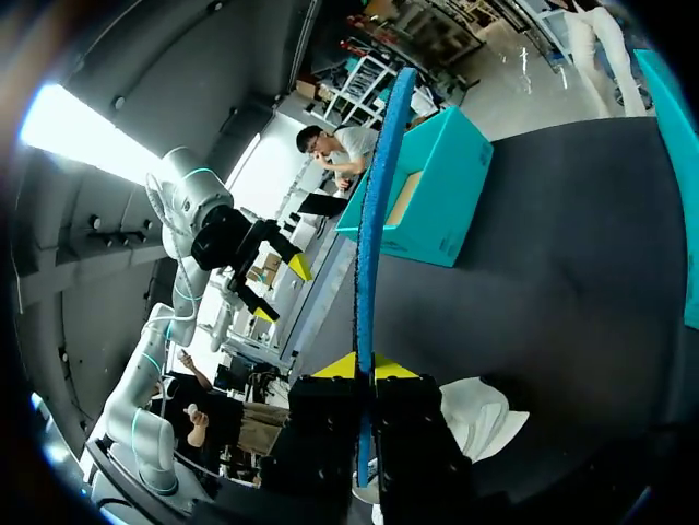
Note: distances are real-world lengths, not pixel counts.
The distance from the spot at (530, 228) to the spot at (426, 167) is 0.19 metres.
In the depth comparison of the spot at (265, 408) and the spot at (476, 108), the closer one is the spot at (265, 408).
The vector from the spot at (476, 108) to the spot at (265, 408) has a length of 3.48 metres.
